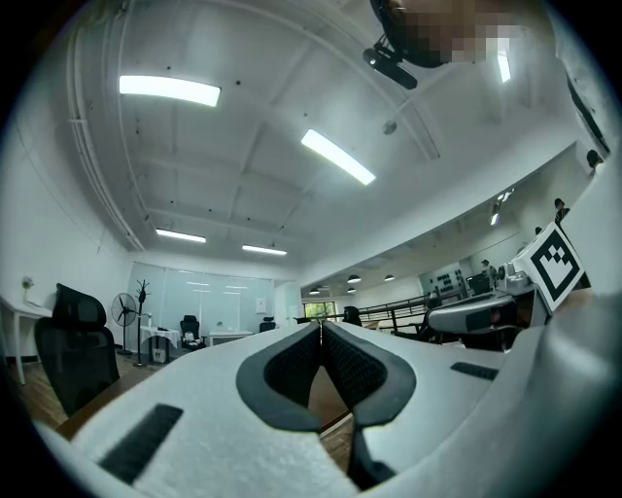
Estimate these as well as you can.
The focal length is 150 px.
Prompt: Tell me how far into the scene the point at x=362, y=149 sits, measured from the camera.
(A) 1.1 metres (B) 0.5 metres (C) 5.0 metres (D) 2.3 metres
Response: D

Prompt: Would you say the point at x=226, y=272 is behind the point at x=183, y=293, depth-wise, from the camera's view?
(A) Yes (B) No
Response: A

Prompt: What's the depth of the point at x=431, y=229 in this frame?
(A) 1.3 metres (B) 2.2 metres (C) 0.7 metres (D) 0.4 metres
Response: B

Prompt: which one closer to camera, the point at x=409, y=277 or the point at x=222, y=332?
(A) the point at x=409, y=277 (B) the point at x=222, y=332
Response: B

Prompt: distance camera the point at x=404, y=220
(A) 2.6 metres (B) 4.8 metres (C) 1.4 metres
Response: A

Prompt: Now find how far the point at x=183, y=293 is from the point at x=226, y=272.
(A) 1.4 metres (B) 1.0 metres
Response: A

